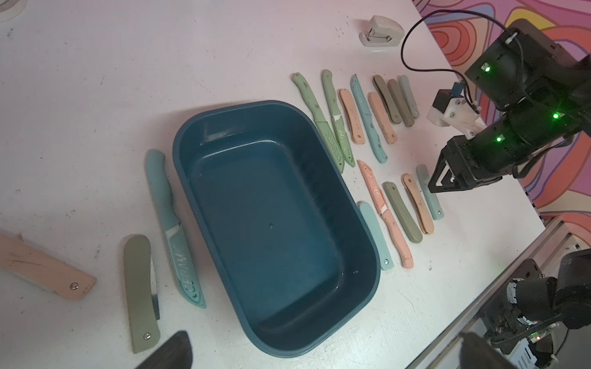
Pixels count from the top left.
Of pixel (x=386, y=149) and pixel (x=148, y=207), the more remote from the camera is pixel (x=386, y=149).
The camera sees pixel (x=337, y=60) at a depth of 49 cm.
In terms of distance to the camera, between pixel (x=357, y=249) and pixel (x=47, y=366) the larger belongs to pixel (x=357, y=249).
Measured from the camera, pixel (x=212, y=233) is 31 cm away.
